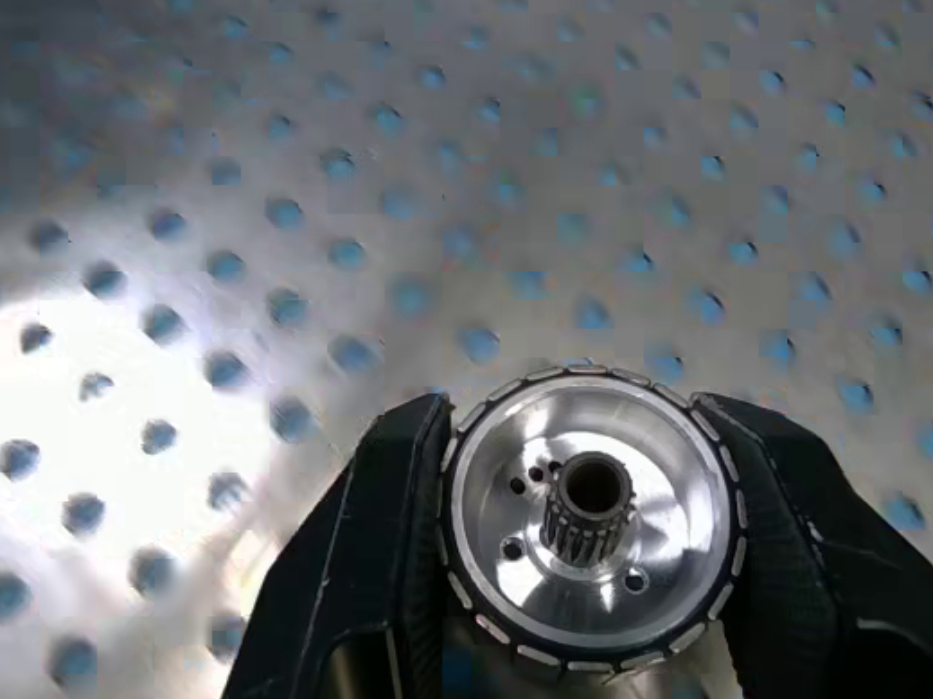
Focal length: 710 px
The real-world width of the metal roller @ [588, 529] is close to 0.034 metres.
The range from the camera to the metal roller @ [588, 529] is 0.080 metres.
